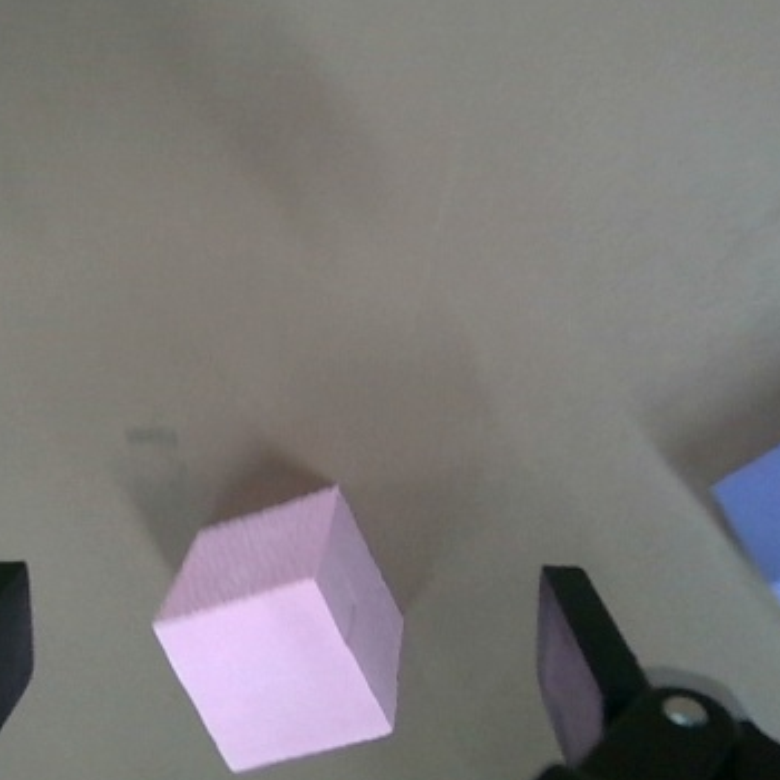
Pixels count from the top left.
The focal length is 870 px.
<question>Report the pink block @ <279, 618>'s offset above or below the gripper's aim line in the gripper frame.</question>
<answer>5.0 cm down</answer>
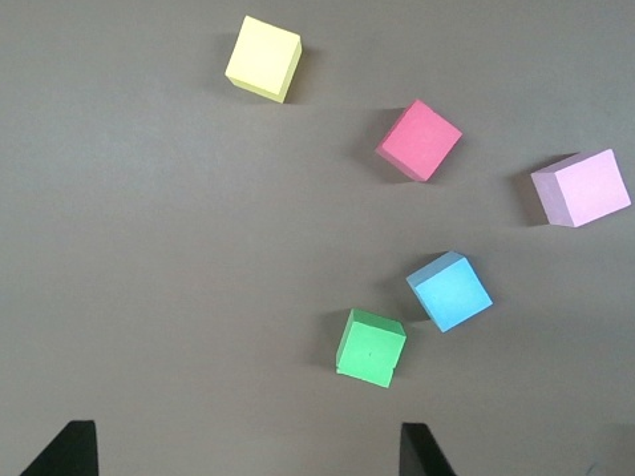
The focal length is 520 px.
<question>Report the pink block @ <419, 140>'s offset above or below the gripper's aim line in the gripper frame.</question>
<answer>15.1 cm up</answer>
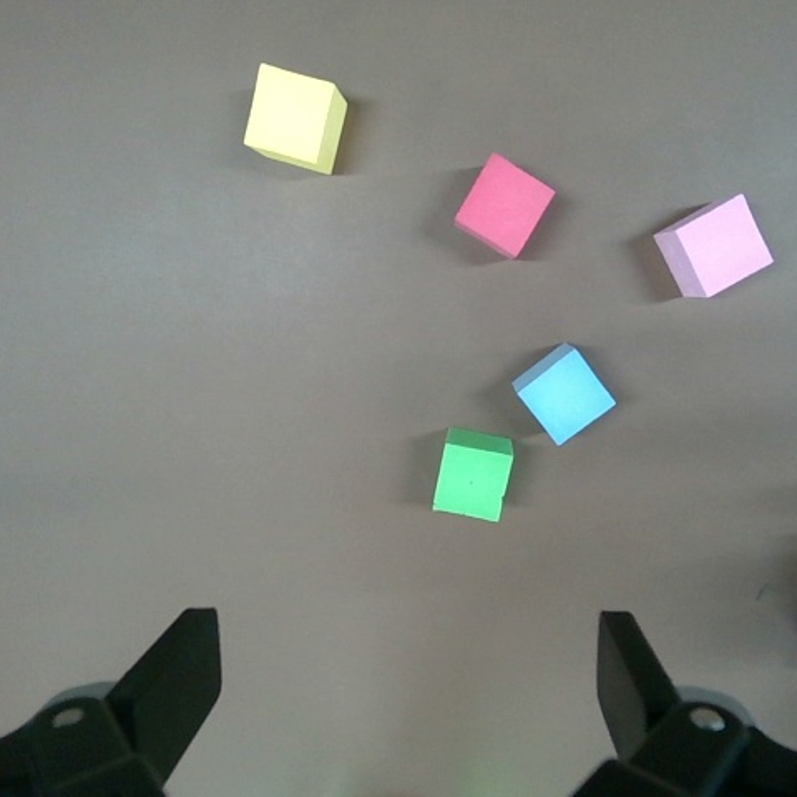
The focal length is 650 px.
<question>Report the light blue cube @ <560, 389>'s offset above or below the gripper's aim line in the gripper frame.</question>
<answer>4.3 cm up</answer>
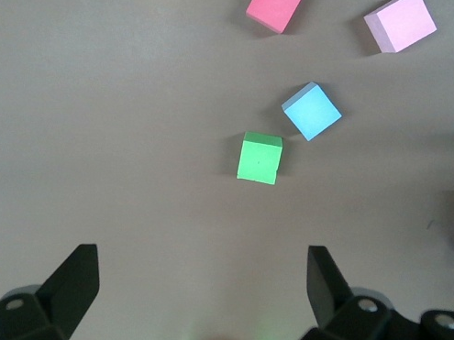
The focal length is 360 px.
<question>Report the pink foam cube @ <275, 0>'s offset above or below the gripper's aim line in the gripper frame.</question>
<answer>21.5 cm up</answer>
